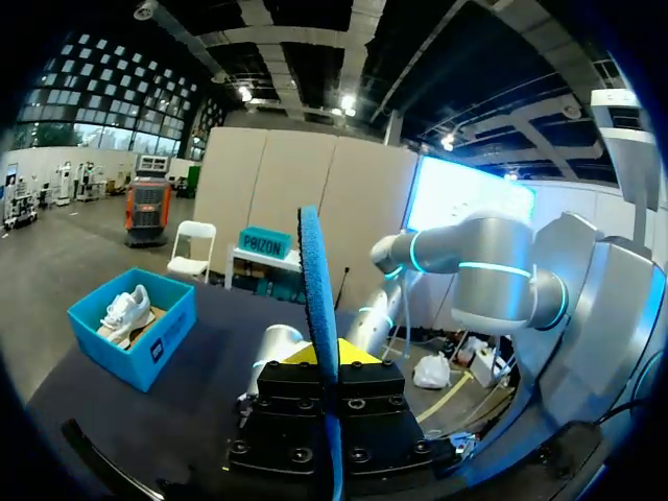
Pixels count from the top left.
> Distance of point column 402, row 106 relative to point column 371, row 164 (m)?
4.79
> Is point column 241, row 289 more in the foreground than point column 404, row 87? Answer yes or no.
Yes
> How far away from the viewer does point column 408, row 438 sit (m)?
0.05
